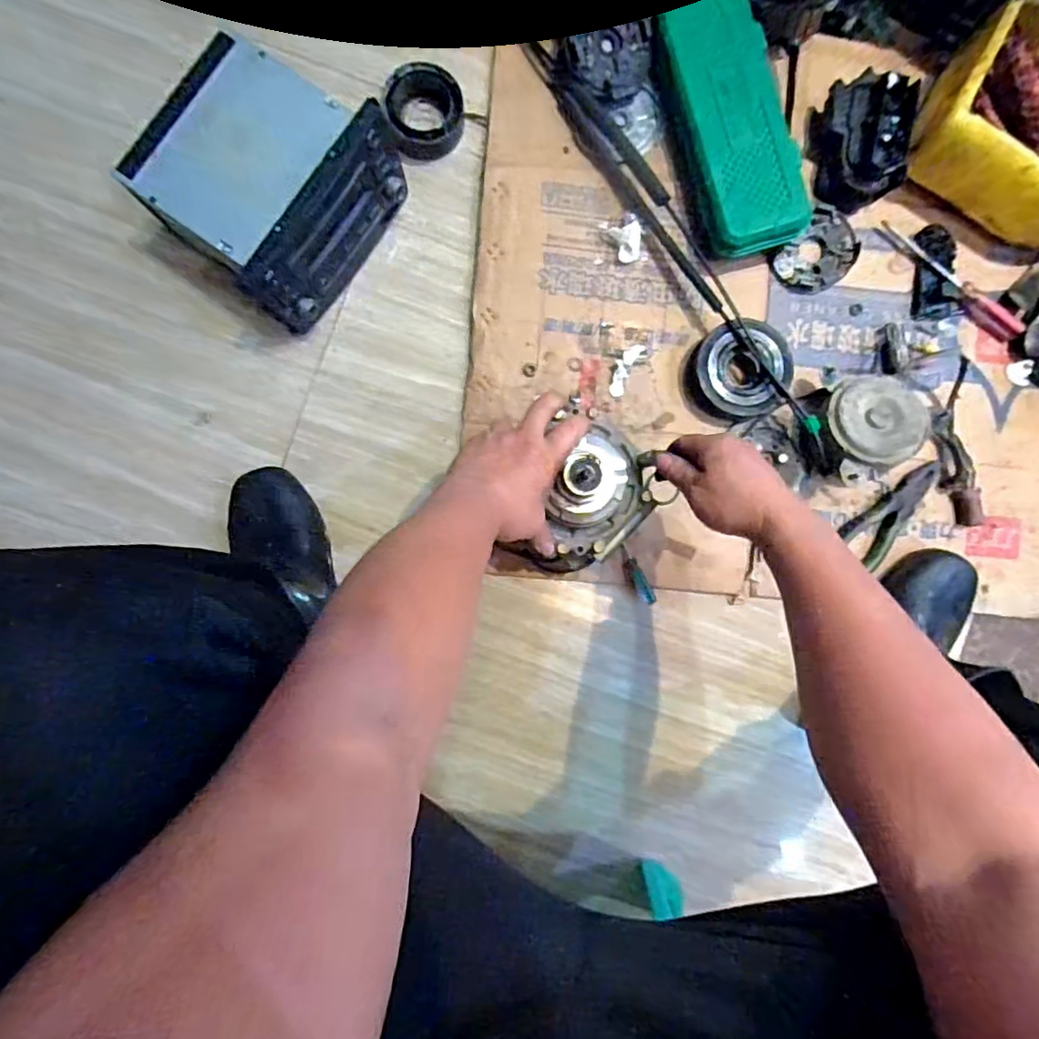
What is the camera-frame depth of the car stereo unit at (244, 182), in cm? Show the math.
Edge pixels: (170, 93), (373, 251)
Actual size parallel to the image plane ≈ 26.7 cm
Size in pixels = √((373 - 170)² + (251 - 93)²) = 257 px
Focal length ≈ 600 px
Depth = focal length · actual size / size in pixels = 600 · 26.7 / 257 = 62.3 cm
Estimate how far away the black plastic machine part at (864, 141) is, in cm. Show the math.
Edge pixels: (866, 70), (865, 206)
Actual size parallel to the image plane ≈ 14.7 cm
Size in pixels = √((866 - 865)² + (206 - 70)²) = 136 px
Depth = focal length · actual size / size in pixels = 600 · 14.7 / 136 = 64.9 cm
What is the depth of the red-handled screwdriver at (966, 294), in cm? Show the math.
Edge pixels: (879, 228), (1022, 333)
Actual size parallel to the image plane ≈ 19.8 cm
Size in pixels = √((1022 - 879)² + (333 - 228)²) = 177 px
Depth = focal length · actual size / size in pixels = 600 · 19.8 / 177 = 67.1 cm
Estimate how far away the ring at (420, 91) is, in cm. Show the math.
Edge pixels: (424, 62), (424, 162)
Actual size parallel to the image plane ≈ 11.1 cm
Size in pixels = 162 - 62 = 100 px
Depth = focal length · actual size / size in pixels = 600 · 11.1 / 100 = 66.6 cm
